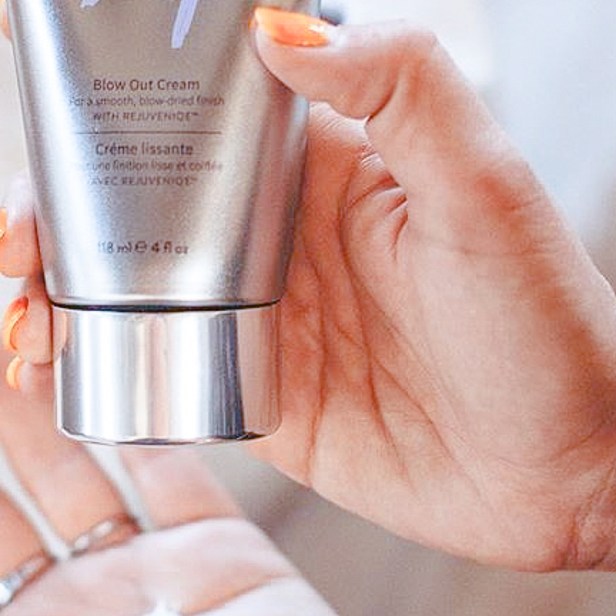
### Give the depth of the metallic silver packaging relative to the camera. Give it in m. Leave out the unit.
0.442

### What's the as-the-crow-flies distance from the metallic silver packaging near (163, 81) to the product tube cap near (166, 374), in m? Leave out the unit.
0.061

### Estimate depth: the spot at (479, 377). Give it in m. Leave out the unit.
0.478

### Tell me if the product tube cap near (166, 374) is nearer to the camera than 0.3 metres. Write 1 for yes and 0 for no.
0

### Tell me how far it is between the spot at (479, 377) and the spot at (101, 528). Give it in m. Leave out the unit.
0.139

### How far is the spot at (101, 528) from where the picture was taken, in m? Leave out the unit.
0.579

### Distance of the spot at (171, 104) relative to the spot at (124, 106), in m? Leave out the unit.
0.010

### What is the distance between the camera and the spot at (124, 106), in m? Leave out the unit.
0.445

